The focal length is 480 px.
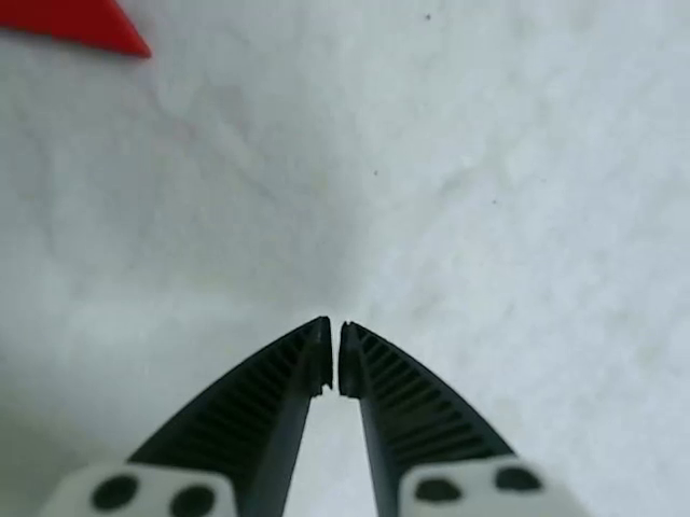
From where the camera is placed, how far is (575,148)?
0.415 ft

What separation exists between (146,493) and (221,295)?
64 millimetres

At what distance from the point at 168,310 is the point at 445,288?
7.5 centimetres

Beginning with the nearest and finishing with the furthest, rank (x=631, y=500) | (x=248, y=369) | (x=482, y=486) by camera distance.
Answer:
(x=482, y=486) < (x=248, y=369) < (x=631, y=500)

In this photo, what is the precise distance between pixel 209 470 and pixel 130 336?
65mm

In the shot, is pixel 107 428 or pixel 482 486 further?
pixel 107 428

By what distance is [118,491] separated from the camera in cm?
7.2

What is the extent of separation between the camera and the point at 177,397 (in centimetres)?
13.8

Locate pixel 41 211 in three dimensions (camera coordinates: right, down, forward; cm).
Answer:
(-7.9, -1.2, 12.3)

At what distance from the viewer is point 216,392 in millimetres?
98

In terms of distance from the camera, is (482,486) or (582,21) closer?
(482,486)

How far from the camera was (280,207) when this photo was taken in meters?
0.126

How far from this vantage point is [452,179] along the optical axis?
0.415 ft

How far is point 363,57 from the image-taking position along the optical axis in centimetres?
11.8

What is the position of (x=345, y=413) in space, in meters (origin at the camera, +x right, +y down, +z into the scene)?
(-0.003, 0.045, 0.142)

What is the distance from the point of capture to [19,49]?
0.113m

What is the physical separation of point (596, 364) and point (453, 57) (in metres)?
0.096

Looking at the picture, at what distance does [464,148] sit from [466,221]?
0.019 m

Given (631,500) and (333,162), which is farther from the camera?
(631,500)

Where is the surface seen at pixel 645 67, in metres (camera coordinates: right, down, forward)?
(0.073, -0.048, 0.122)

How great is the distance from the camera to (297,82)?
0.118 meters

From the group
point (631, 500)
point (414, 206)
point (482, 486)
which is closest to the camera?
point (482, 486)

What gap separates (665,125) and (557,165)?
0.029m
